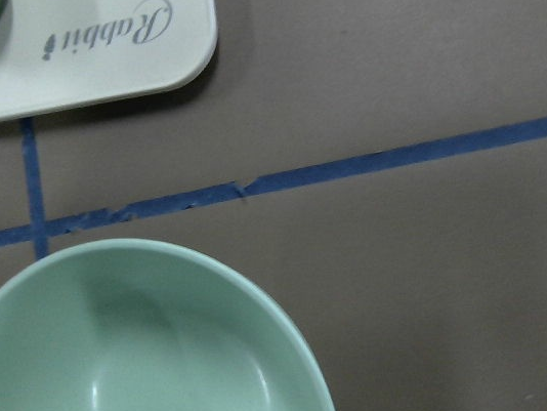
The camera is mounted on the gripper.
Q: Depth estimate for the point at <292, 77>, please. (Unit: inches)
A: Maybe 10.1in.
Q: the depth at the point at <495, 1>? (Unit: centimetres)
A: Looks like 23.7cm.
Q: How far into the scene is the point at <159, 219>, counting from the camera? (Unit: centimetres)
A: Its depth is about 26.9cm.
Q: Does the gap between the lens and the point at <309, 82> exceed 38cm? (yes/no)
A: no
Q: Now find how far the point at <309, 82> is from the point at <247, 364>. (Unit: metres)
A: They're about 0.148m apart.
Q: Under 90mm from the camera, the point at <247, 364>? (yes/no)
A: no
